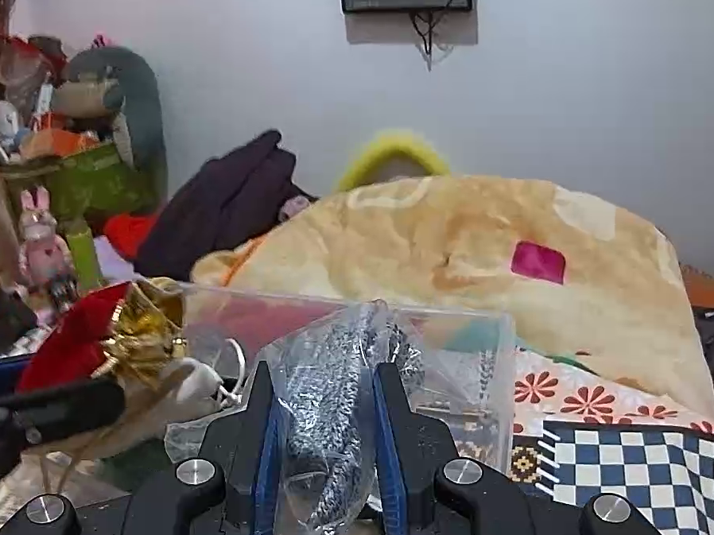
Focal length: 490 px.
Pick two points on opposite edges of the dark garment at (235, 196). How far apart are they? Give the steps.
True size: about 39.7 cm
Opposite edges: (136, 258), (295, 160)
Size in pixels = sqrt((295 - 136)^2 + (258 - 160)^2) = 187 px
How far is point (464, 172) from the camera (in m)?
1.527
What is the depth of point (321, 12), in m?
1.446
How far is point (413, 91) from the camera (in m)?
1.469
